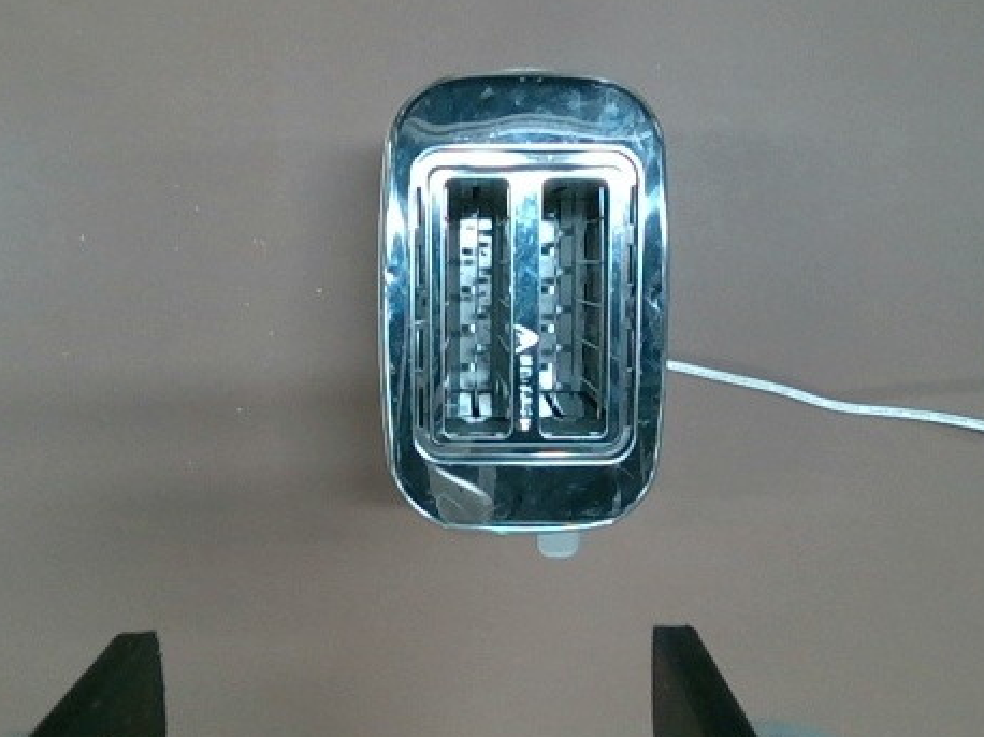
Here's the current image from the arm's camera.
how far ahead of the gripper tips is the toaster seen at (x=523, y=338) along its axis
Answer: 28.5 centimetres
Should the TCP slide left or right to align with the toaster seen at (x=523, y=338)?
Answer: right
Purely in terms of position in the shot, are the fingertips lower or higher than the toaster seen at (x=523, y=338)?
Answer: lower
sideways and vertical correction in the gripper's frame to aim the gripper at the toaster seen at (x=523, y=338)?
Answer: 4.6 centimetres right, 2.8 centimetres up
